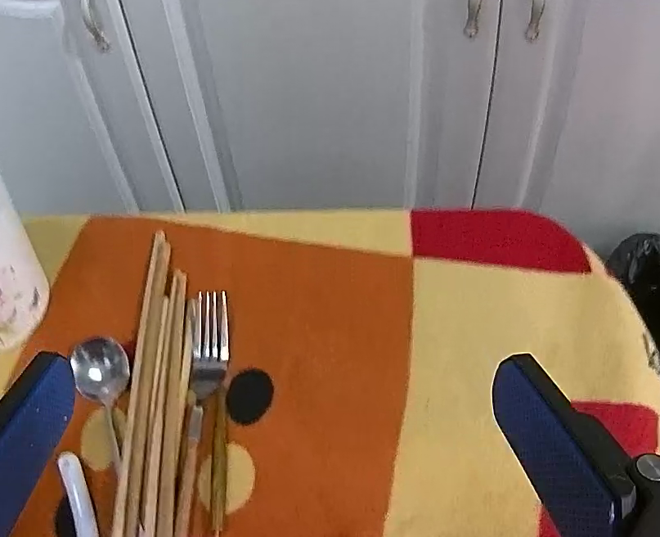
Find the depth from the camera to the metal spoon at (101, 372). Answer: ~27.8 cm.
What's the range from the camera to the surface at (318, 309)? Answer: ~32.2 cm.
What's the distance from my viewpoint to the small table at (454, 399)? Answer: ~27.7 cm.
